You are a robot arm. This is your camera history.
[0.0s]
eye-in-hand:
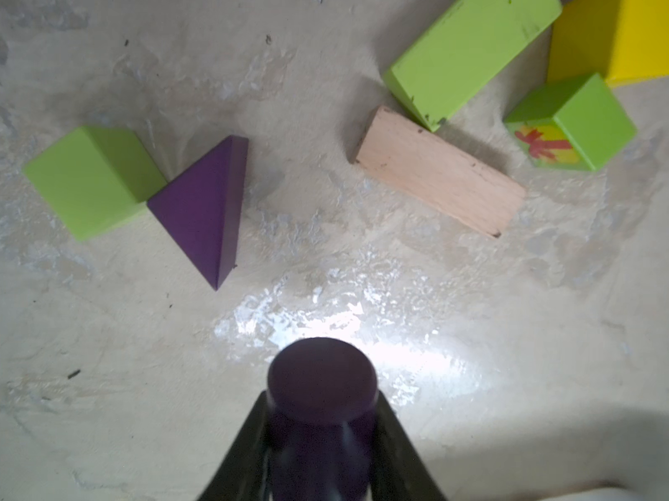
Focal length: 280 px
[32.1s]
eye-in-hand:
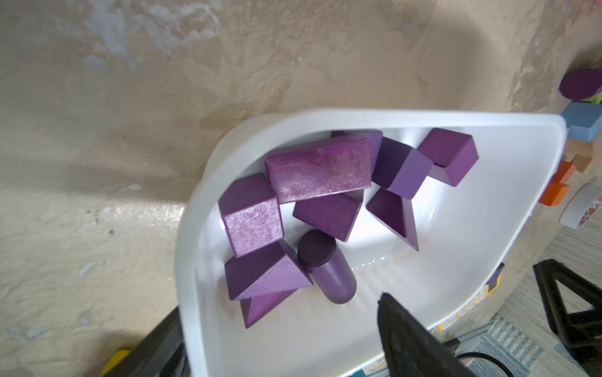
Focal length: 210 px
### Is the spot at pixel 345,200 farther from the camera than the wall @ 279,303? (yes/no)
No.

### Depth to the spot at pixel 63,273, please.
Around 111 mm.

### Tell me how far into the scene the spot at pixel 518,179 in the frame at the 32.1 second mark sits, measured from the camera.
Depth: 165 mm.

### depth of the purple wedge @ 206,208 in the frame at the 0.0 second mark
Its depth is about 103 mm.

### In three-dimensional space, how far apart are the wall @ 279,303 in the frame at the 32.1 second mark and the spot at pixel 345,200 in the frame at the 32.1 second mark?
About 88 mm, straight-line.

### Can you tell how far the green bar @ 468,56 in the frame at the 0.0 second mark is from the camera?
It's 105 mm away.

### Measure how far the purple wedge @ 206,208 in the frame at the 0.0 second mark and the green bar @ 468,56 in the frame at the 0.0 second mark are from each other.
It's about 111 mm.

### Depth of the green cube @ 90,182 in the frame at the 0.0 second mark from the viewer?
Roughly 96 mm.

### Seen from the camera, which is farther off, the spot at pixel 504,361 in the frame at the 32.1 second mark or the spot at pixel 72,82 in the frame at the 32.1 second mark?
The spot at pixel 504,361 in the frame at the 32.1 second mark, I'd say.

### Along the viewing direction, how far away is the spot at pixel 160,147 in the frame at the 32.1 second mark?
Close to 106 mm.

